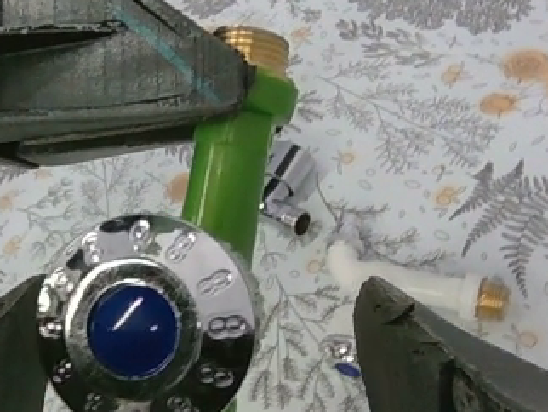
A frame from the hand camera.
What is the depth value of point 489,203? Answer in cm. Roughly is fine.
The depth is 43 cm.

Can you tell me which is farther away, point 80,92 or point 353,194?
That's point 353,194.

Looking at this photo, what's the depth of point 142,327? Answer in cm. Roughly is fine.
Looks like 11 cm.

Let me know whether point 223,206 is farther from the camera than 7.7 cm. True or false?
true

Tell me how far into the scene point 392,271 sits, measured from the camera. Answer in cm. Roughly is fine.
The depth is 40 cm.

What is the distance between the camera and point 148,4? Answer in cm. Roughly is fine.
The depth is 15 cm.

